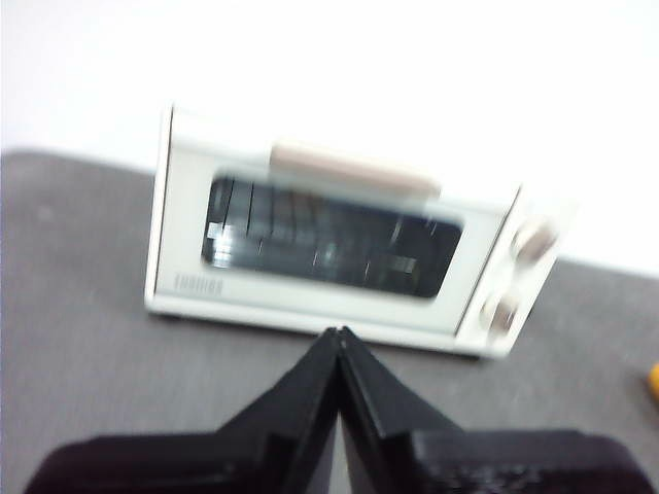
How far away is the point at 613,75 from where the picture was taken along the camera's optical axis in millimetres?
758

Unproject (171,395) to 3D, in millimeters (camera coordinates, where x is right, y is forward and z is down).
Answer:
(-128, 362, 114)

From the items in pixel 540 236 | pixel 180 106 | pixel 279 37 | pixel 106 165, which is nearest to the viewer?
pixel 180 106

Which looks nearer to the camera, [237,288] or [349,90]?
[237,288]

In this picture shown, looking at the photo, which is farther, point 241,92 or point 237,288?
point 241,92

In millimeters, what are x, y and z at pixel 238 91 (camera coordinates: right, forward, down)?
(-154, 729, -244)

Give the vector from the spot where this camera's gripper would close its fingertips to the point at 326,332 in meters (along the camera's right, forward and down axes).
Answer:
(-0.004, 0.000, -0.007)

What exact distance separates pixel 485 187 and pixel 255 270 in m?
0.21

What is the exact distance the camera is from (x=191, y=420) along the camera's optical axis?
13.65 inches

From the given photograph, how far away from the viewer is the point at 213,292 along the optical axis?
0.42m

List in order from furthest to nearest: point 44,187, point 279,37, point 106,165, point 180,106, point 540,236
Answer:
1. point 106,165
2. point 279,37
3. point 44,187
4. point 540,236
5. point 180,106

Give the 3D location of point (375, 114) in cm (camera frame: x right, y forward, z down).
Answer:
(6.2, 76.3, -21.7)

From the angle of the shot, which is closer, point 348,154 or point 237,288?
point 348,154

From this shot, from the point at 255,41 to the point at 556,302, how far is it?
0.59 m

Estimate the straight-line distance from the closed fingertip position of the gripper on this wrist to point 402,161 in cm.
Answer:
27.4

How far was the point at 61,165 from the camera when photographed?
0.70 meters

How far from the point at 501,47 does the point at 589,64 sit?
0.15 m

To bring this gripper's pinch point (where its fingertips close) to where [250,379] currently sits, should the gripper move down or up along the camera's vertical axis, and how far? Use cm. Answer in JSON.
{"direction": "down", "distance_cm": 8.3}

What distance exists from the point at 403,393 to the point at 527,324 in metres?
0.58

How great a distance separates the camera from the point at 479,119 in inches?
30.65

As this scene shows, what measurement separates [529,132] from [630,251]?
1.124 feet

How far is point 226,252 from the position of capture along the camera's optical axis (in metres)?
0.40

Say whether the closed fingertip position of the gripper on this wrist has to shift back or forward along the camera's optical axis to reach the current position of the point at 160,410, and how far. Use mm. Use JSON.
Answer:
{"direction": "forward", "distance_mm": 225}

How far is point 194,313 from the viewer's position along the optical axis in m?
0.42

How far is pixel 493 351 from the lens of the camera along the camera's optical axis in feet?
1.58

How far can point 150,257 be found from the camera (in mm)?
392

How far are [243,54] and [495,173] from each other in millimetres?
475
